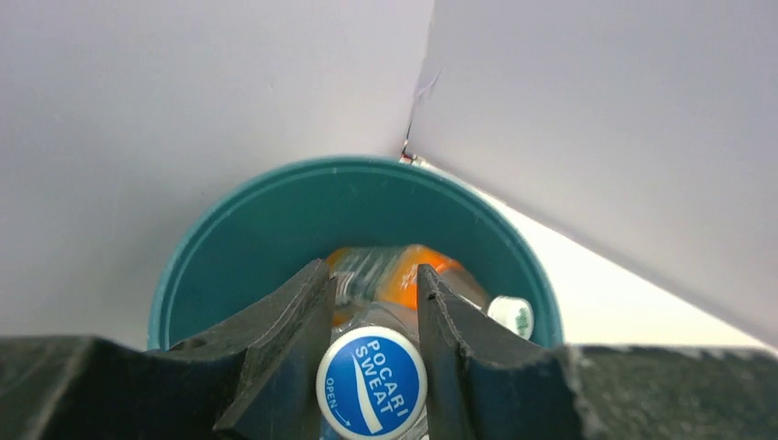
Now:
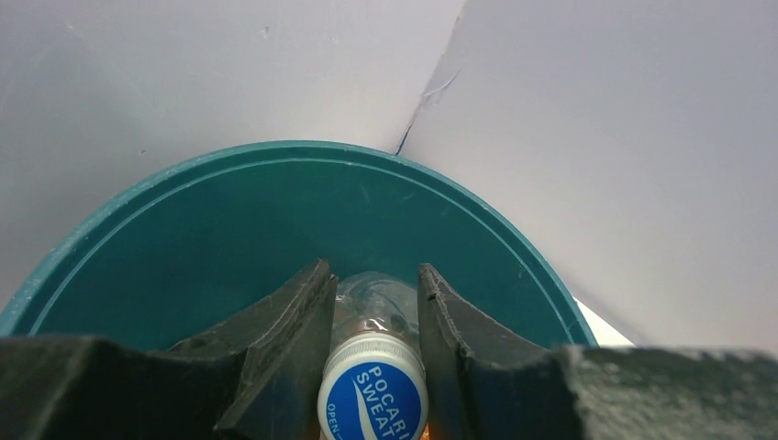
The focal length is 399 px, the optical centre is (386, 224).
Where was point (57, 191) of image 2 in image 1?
[152, 232]
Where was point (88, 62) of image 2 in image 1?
[160, 142]
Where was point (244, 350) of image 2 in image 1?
on the gripper
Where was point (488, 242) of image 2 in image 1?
[460, 212]
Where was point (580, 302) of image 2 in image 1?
[592, 254]
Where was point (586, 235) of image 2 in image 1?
[584, 189]
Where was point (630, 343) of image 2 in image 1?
[647, 280]
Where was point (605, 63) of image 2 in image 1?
[563, 37]
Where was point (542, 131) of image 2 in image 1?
[524, 105]
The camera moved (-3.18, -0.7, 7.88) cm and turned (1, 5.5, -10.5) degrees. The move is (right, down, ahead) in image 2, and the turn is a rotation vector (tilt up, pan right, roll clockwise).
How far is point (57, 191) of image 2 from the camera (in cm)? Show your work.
Match in image 1: (152, 232)
Lens distortion: small
Corrected for the turn = (152, 232) rotated by (-1, -5.5, 10.5) degrees = (100, 190)
Parallax in x = 100 - 57 = 43 px
Pixels from centre = 100 - 386 = -286 px
Depth = (focal length * move right - pixels from centre * move ahead) / parallax = (399 * (-3.18) - (-286) * 7.88) / 43 = (-1268.82 - (-2253.68)) / 43 = 984.86 / 43 = 22.9 cm
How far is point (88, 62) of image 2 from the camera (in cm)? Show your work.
Match in image 1: (160, 142)
Lens distortion: small
Corrected for the turn = (160, 142) rotated by (-1, -5.5, 10.5) degrees = (127, 99)
Parallax in x = 127 - 88 = 39 px
Pixels from centre = 127 - 386 = -259 px
Depth = (focal length * move right - pixels from centre * move ahead) / parallax = (399 * (-3.18) - (-259) * 7.88) / 39 = (-1268.82 - (-2040.92)) / 39 = 772.1 / 39 = 19.8 cm
